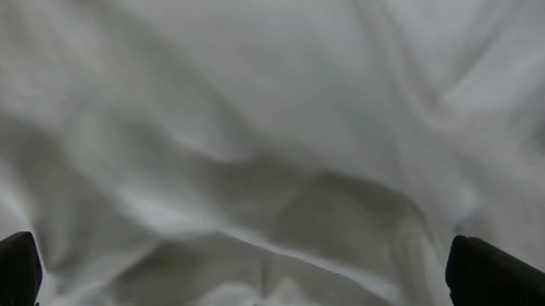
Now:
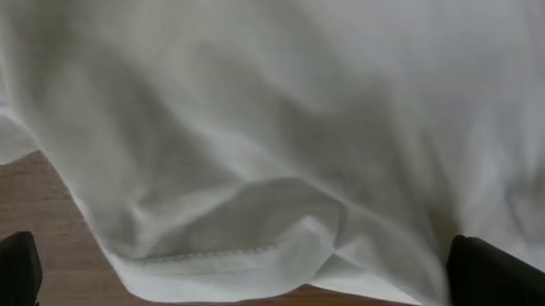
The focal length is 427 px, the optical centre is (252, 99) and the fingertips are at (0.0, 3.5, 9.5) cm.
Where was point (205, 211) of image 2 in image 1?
[122, 271]
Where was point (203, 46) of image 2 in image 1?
[110, 112]
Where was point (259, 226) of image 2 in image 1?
[177, 287]
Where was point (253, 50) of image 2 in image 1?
[157, 110]
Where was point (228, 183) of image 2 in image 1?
[145, 241]
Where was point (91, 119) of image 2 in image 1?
out of view
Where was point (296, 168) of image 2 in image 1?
[214, 219]
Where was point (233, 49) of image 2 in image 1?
[138, 110]
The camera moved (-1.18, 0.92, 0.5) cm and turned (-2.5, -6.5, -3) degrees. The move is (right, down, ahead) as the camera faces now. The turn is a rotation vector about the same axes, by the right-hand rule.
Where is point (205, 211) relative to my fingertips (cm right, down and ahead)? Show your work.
In image 1: (122, 271)
Lens distortion: small
Corrected for the turn = (122, 271) rotated by (2.5, 6.5, 3) degrees = (167, 240)
Disparity in x = 167 − 205 = -38 px
Pixels from centre = 167 − 252 = -85 px
Depth = (focal length × move right − pixels from centre × move ahead) ÷ disparity = (427 × (-1.18) − (-85) × 0.5) ÷ (-38) = (-503.86 − (-42.5)) ÷ (-38) = -461.36 ÷ (-38) = 12.1 cm
Right of the camera = (x − centre x) × depth ÷ focal length = (205 − 252) × 12.1 ÷ 427 = -1.3 cm
Down from the camera = (y − centre y) × depth ÷ focal length = (211 − 99) × 12.1 ÷ 427 = 3.2 cm
From the fingertips = (right, down, depth) − fingertips = (-1.3, 3.2, 12.1) − (0.0, 3.5, 9.5) = (-1.3, -0.3, 2.6) cm
If I closed now, would that point be between the fingertips? no
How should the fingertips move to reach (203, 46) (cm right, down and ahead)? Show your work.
In image 1: (110, 112)
Lens distortion: small
Corrected for the turn = (110, 112) rotated by (2.5, 6.5, 3) degrees = (162, 87)
Disparity in x = 162 − 203 = -41 px
Pixels from centre = 162 − 252 = -90 px
Depth = (focal length × move right − pixels from centre × move ahead) ÷ disparity = (427 × (-1.18) − (-90) × 0.5) ÷ (-41) = (-503.86 − (-45)) ÷ (-41) = -458.86 ÷ (-41) = 11.2 cm
Right of the camera = (x − centre x) × depth ÷ focal length = (203 − 252) × 11.2 ÷ 427 = -1.3 cm
Down from the camera = (y − centre y) × depth ÷ focal length = (46 − 99) × 11.2 ÷ 427 = -1.4 cm
From the fingertips = (right, down, depth) − fingertips = (-1.3, -1.4, 11.2) − (0.0, 3.5, 9.5) = (-1.3, -4.9, 1.7) cm
If I closed now, would that point be between the fingertips? no
